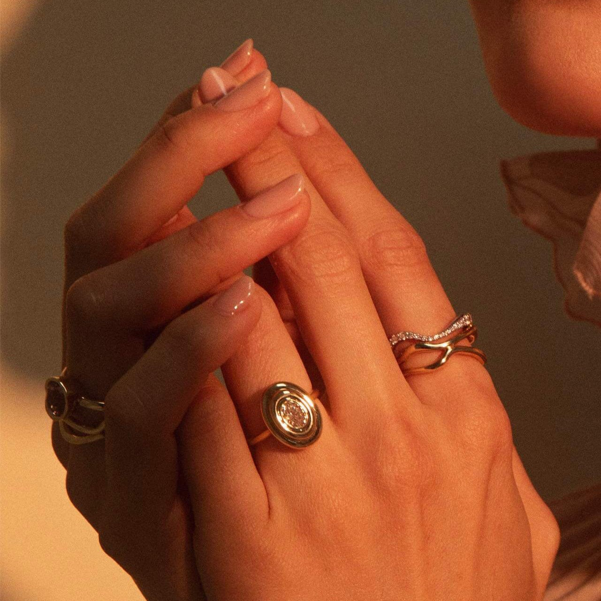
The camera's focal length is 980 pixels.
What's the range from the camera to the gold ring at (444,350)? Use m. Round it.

0.22 m.

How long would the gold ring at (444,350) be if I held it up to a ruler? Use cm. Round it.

2 cm.

